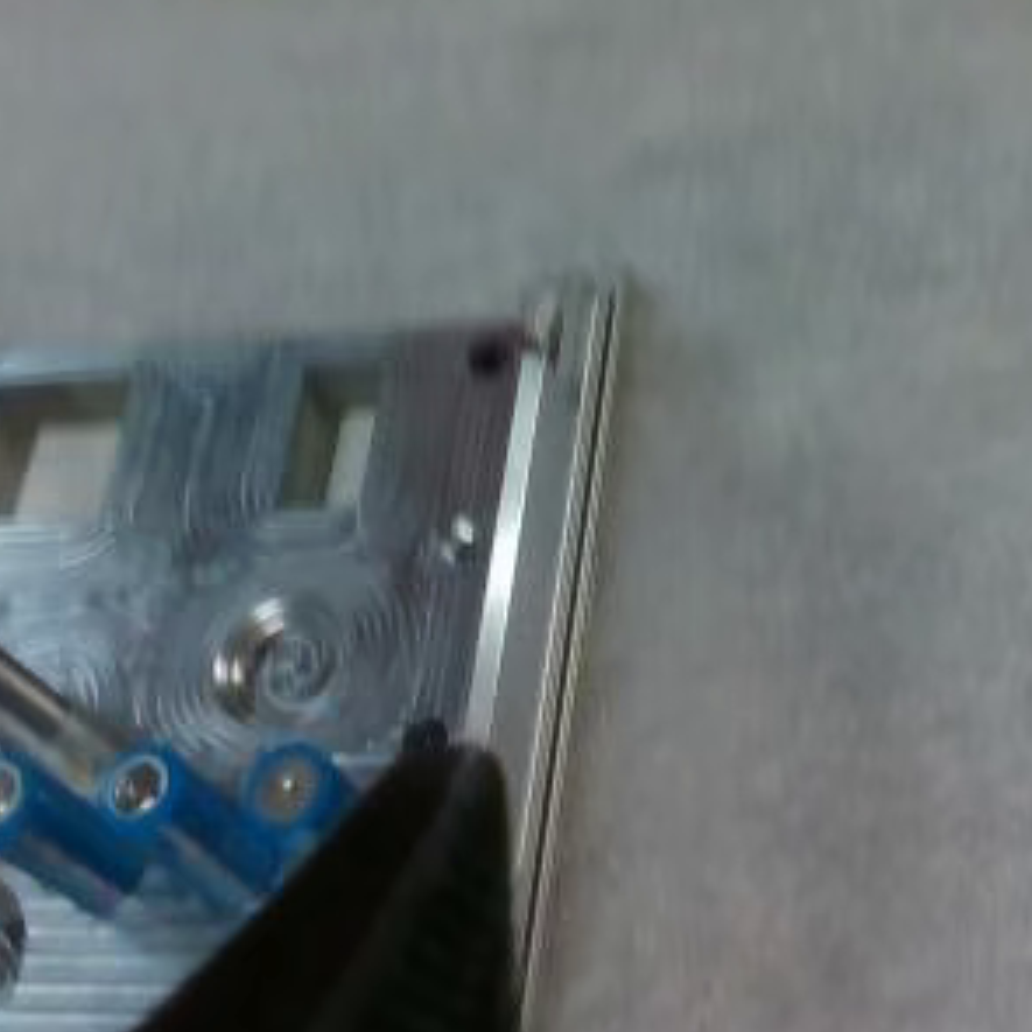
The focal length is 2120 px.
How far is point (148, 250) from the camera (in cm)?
62.5
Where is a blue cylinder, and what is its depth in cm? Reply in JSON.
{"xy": [12, 806], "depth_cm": 41.7}
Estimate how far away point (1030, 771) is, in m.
0.483
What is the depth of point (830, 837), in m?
0.485
